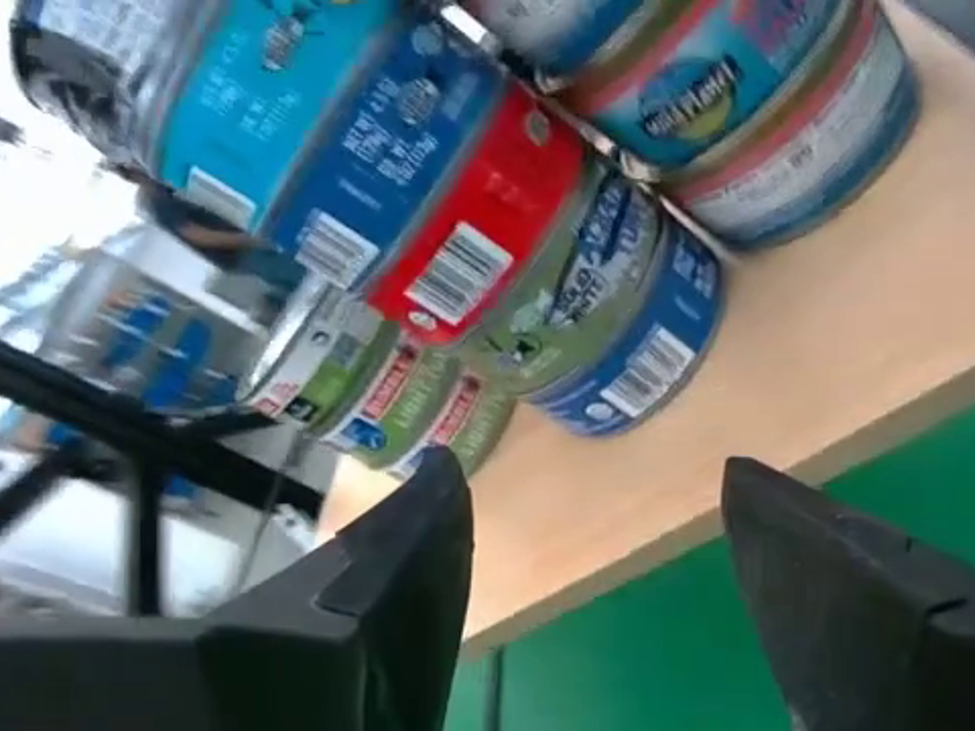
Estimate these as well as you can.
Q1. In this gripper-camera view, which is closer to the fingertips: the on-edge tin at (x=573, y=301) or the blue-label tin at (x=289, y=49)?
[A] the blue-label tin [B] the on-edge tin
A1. B

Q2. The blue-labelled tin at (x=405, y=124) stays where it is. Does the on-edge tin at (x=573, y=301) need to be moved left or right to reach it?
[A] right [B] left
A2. B

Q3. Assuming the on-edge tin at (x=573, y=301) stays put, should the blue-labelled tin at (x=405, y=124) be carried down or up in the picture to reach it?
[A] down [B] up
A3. A

